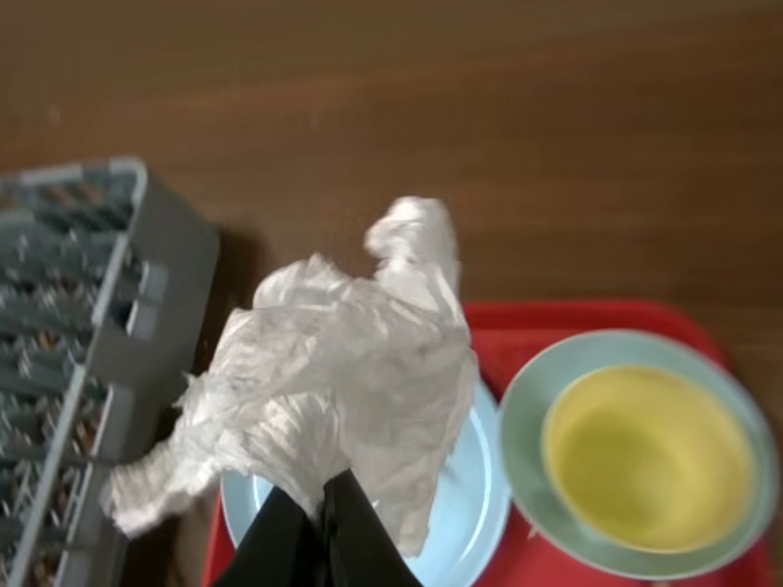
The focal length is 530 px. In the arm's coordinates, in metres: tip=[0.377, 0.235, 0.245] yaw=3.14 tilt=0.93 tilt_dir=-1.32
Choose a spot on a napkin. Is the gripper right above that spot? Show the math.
Napkin: at (346, 367)
Going straight down, the gripper lands at: (453, 534)
Offset right in the image ~ 0.002 m
Offset up in the image ~ 0.026 m
Image right, in the arm's axes = (cos(yaw), sin(yaw)) = (cos(3.14), sin(3.14)) = (-1.000, 0.002)
Image up, in the arm's axes = (-sin(yaw), cos(yaw)) = (-0.002, -1.000)
Move = offset right * image right + offset up * image up = 0.002 * (-1.000, 0.002) + 0.026 * (-0.002, -1.000) = (-0.002, -0.026) m
Goal = tip + move = (0.377, 0.235) + (-0.002, -0.026) = (0.375, 0.209) m
Length of the move = sqrt((-0.002)**2 + (-0.026)**2) = 0.026 m
Lined up (within 0.02 m)? 0.026 >= 0.02, so no
